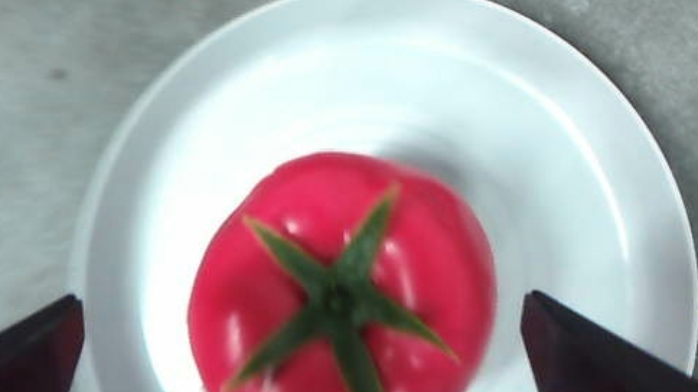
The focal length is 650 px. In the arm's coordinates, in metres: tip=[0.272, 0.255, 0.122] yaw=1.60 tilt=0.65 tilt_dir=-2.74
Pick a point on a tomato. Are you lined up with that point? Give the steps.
Tomato: pixel (345, 304)
Going straight down, the gripper lands at: (335, 313)
Offset right in the image: about 0.002 m
Offset up in the image: about 0.002 m
Image right, in the arm's axes = (cos(yaw), sin(yaw)) = (cos(1.60), sin(1.60)) = (-0.029, 1.000)
Image up, in the arm's axes = (-sin(yaw), cos(yaw)) = (-1.000, -0.029)
Move = offset right * image right + offset up * image up = 0.002 * (-0.029, 1.000) + 0.002 * (-1.000, -0.029) = (-0.002, 0.002) m
Goal = tip + move = (0.272, 0.255) + (-0.002, 0.002) = (0.270, 0.257) m
Distance to move = sqrt((-0.002)^2 + 0.002^2) = 0.003 m
Lined up (within 0.02 m)? 0.003 < 0.02, so yes
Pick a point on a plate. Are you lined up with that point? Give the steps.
Plate: pixel (175, 189)
Going straight down, the gripper lands at: (335, 313)
Offset right in the image: about -0.071 m
Offset up in the image: about 0.042 m
Image right, in the arm's axes = (cos(yaw), sin(yaw)) = (cos(1.60), sin(1.60)) = (-0.029, 1.000)
Image up, in the arm's axes = (-sin(yaw), cos(yaw)) = (-1.000, -0.029)
Move = offset right * image right + offset up * image up = -0.071 * (-0.029, 1.000) + 0.042 * (-1.000, -0.029) = (-0.040, -0.072) m
Goal = tip + move = (0.272, 0.255) + (-0.040, -0.072) = (0.232, 0.183) m
Distance to move = sqrt((-0.040)^2 + (-0.072)^2) = 0.082 m
Lined up (within 0.02 m)? 0.082 >= 0.02, so no
